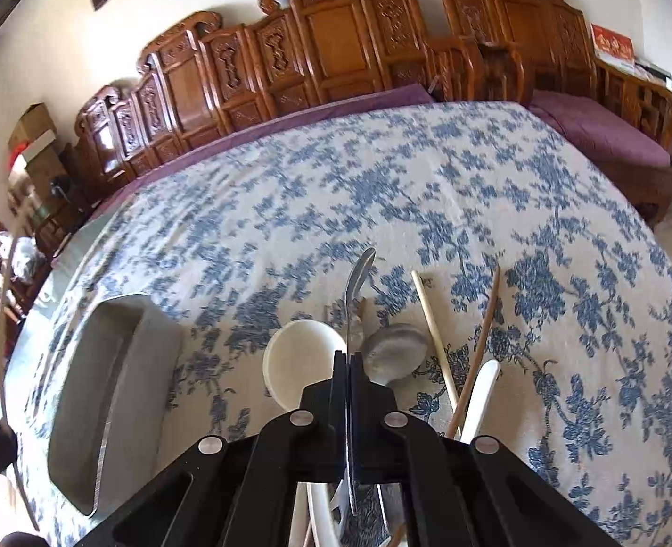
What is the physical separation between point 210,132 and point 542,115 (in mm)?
1299

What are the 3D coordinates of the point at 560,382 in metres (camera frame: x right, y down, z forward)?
(0.143, 0.067, 0.135)

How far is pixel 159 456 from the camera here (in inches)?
6.65

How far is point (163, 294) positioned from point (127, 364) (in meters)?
0.143

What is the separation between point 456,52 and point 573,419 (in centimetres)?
80.4

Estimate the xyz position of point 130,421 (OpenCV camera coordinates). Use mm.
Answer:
(-157, 108, 157)

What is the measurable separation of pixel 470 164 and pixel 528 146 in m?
0.121

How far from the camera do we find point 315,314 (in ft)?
0.734

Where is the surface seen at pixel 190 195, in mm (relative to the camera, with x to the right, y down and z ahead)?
(-270, -147, 476)

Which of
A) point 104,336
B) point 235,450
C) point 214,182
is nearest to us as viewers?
point 235,450

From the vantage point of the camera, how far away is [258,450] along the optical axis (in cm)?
6.2

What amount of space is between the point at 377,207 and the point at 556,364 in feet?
0.722

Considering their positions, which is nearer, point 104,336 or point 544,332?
point 544,332

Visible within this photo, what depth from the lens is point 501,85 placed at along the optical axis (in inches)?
22.50

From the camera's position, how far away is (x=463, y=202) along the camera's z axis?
0.268m

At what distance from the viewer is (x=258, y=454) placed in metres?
0.061

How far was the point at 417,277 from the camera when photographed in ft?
0.715

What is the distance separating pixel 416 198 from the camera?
28.8 centimetres

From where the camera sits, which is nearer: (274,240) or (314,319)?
(314,319)

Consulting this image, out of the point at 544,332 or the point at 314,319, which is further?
the point at 314,319

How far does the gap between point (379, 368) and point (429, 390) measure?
3.6 cm

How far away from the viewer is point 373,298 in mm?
220

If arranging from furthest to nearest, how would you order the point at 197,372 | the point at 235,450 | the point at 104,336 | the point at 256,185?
the point at 256,185
the point at 104,336
the point at 197,372
the point at 235,450
